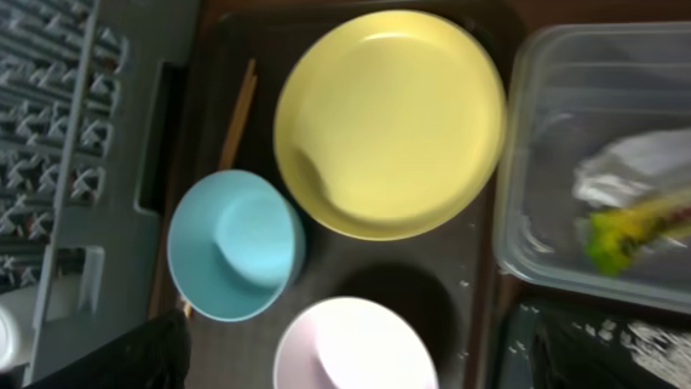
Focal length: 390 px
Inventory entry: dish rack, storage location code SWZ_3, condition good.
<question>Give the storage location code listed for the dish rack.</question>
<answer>SWZ_3</answer>
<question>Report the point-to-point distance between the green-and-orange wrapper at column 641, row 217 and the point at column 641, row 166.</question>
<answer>3.5 centimeters</answer>
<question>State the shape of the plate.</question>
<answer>Round</answer>
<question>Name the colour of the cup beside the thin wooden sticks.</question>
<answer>Light blue</answer>
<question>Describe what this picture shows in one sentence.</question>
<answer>A yellow plate, a blue cup and a pale pinkish-white round dish sit on a dark tray, between a grey plastic rack or basket and a clear container with wrappers in it.</answer>
